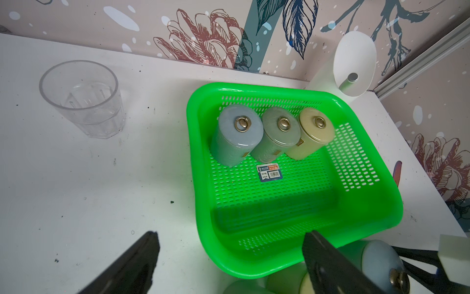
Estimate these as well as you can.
Q1. What left-right shift would put the TCP in line with the blue-grey tea canister located at (379,259), in inches? Answer in JSON. Use signs: + is right.
A1. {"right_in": 8.0}

Q2. depth of the barcode sticker located at (270,172)
(in inches) Answer in JSON.
A2. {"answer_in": 13.9}

Q3. Does the barcode sticker located at (270,172) lie left or right of the jaws? Answer in JSON.
A3. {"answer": "right"}

Q4. What is the depth gap between the gripper fingertips and the blue-grey tea canister located at (379,259), along the approach direction only, in inches? Answer in JSON.
A4. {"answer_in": 2.8}

